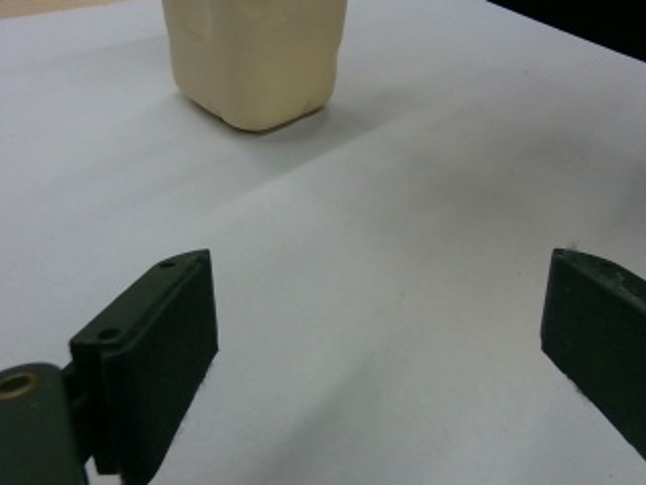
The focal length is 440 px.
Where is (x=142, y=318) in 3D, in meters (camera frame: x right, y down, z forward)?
(-0.028, 0.012, 0.070)

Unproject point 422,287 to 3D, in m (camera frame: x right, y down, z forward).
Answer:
(0.045, 0.020, 0.195)

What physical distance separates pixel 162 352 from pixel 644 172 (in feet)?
1.107

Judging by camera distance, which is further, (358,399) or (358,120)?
(358,120)

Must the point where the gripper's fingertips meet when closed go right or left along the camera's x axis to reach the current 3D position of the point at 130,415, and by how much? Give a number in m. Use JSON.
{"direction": "left", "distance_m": 0.044}

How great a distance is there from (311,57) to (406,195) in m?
0.094

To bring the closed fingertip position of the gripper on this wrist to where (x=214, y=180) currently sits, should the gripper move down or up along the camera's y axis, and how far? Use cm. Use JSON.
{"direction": "up", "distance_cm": 3.8}

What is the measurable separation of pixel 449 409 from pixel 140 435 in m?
0.120

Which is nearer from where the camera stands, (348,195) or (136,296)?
(136,296)

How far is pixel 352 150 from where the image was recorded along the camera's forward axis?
0.866ft

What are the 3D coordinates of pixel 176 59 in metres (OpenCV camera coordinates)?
(-0.085, -0.107, 0.258)

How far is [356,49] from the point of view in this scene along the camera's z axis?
1.226ft

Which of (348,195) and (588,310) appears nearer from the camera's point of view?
(588,310)

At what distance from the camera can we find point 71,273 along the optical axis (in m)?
0.179

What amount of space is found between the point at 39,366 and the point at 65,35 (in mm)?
343

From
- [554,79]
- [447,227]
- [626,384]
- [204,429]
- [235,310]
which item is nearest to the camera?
[626,384]

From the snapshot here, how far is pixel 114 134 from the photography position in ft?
0.811

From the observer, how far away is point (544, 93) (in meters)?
0.359

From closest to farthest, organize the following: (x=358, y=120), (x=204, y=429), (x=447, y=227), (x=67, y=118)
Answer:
(x=204, y=429)
(x=447, y=227)
(x=67, y=118)
(x=358, y=120)

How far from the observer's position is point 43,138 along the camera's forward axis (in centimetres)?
23.8

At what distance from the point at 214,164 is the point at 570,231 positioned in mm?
199

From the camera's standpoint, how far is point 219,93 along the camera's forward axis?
0.246 m

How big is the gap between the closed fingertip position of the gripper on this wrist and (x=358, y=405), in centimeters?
6.6

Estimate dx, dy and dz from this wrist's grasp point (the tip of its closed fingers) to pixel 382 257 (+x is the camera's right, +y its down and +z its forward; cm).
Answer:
(1.2, 0.1, 9.3)

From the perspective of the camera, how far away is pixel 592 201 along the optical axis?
259 mm

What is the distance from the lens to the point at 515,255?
8.53 inches

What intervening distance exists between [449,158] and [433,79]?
11.4 cm
